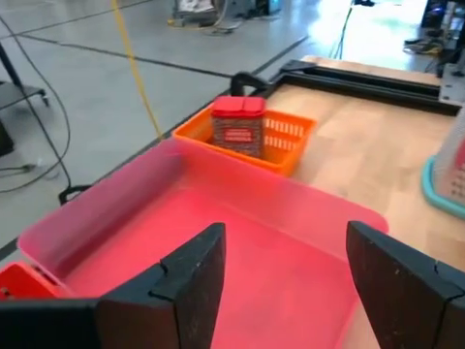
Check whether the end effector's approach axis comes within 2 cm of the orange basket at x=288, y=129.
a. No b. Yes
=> a
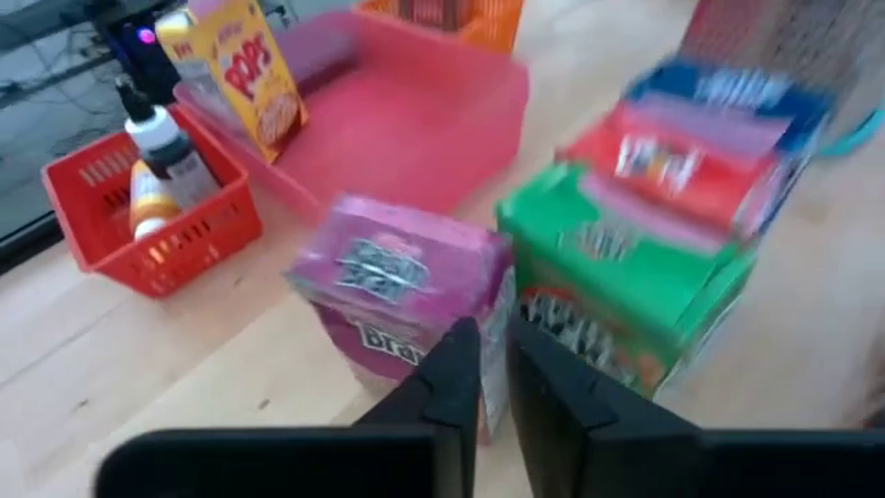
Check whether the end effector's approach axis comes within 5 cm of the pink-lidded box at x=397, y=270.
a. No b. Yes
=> b
